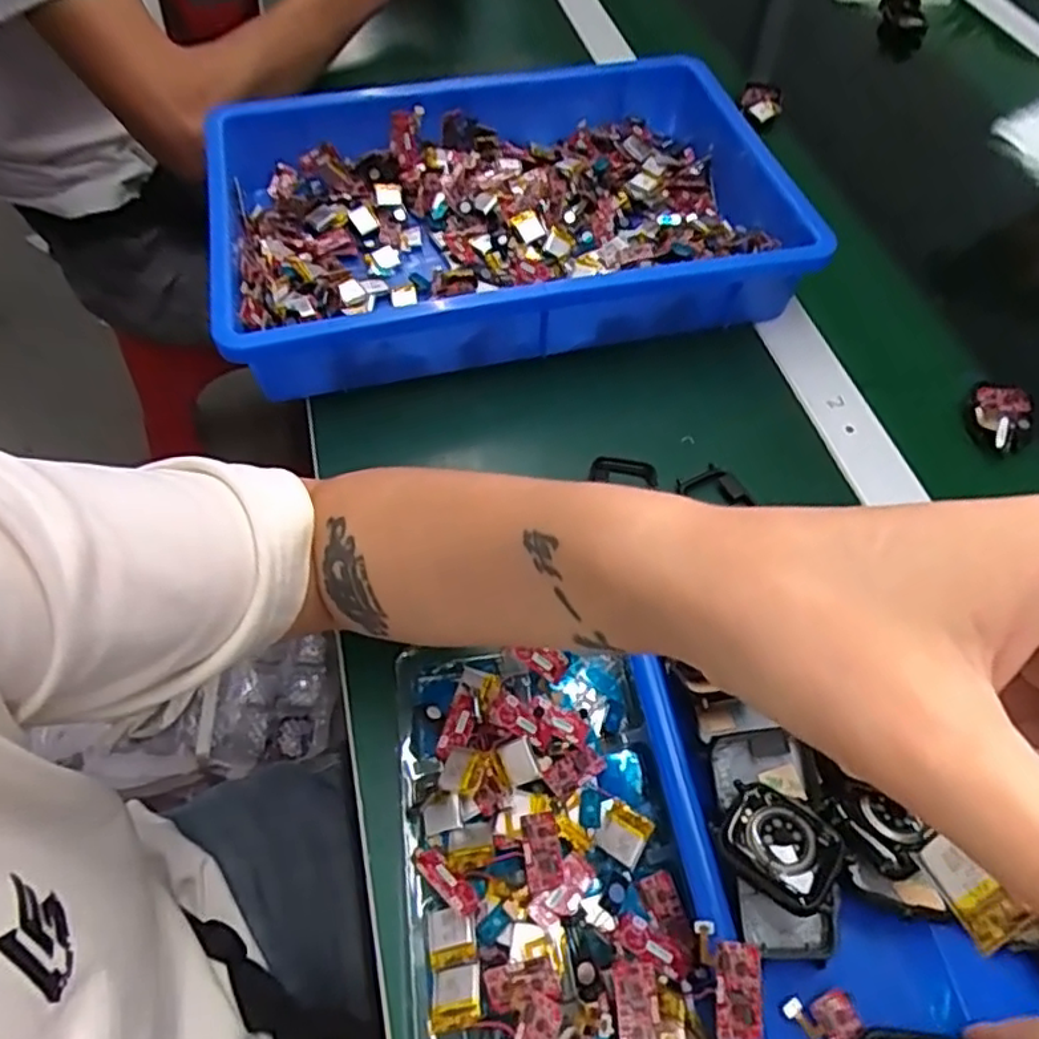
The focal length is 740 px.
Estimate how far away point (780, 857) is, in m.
0.273
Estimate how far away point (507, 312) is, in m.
0.474
